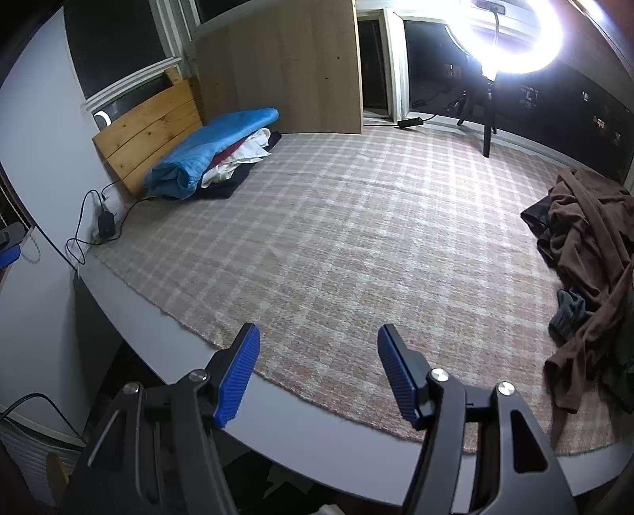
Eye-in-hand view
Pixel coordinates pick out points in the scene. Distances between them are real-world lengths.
point (176, 345) / point (416, 244) distance: 34.9 centimeters
farther one between point (229, 370) and point (147, 250): Point (147, 250)
depth at point (233, 249): 36.3 centimeters
point (416, 244) camera depth: 30.7 centimeters
point (339, 410) z distance from camera: 20.1 centimeters
depth to point (318, 137): 58.2 centimeters
